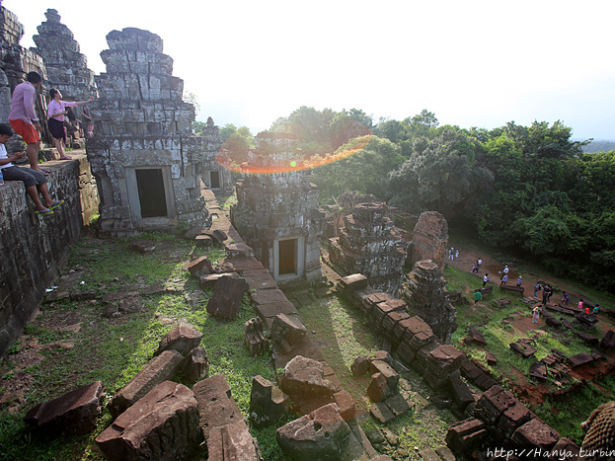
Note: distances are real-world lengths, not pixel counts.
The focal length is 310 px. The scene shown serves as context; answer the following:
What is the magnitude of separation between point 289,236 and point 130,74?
599 cm

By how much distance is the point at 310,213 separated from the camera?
925cm

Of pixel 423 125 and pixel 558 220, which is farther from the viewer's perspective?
pixel 423 125

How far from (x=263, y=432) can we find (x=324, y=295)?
5237mm

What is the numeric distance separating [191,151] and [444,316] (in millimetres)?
8805

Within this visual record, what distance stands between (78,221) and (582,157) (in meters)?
32.2

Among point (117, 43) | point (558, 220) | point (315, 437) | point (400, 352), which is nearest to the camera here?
point (315, 437)

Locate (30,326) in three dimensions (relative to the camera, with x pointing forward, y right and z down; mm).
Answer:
(4738, -4237, 1461)

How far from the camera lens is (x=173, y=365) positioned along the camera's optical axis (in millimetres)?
3941

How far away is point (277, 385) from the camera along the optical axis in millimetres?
4174

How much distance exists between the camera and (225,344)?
4827 millimetres

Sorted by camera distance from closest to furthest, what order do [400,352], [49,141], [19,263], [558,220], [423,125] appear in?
[19,263] < [400,352] < [49,141] < [558,220] < [423,125]

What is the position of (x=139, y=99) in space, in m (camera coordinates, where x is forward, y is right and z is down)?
(8.30, -4.50, -3.52)

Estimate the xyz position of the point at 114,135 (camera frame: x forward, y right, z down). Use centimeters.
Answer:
(811, -506, -248)

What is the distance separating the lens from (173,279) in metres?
6.46

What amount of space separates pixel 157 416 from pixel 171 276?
395cm

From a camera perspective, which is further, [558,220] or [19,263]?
[558,220]

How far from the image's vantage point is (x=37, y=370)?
13.1 feet

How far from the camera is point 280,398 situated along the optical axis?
3843 mm

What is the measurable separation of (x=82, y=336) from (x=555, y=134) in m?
31.2

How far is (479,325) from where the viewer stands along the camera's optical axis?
1304 centimetres

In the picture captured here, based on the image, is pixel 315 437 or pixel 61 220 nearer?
pixel 315 437

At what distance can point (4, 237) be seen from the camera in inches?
177
